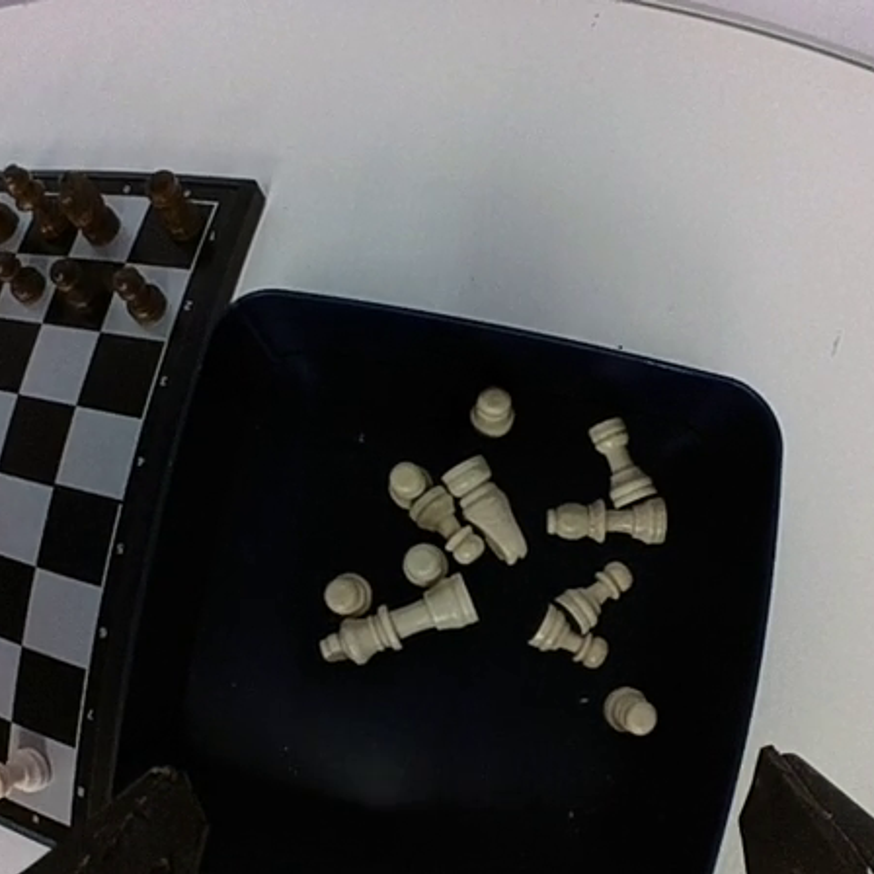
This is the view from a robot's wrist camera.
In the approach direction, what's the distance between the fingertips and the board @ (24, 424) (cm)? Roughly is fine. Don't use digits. fifteen centimetres
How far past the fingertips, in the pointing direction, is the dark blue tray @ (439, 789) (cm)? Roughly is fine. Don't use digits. nine centimetres
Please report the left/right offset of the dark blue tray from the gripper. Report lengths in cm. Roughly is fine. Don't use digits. left: one centimetre
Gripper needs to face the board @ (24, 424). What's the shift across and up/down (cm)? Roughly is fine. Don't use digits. left: eighteen centimetres, then up: zero centimetres
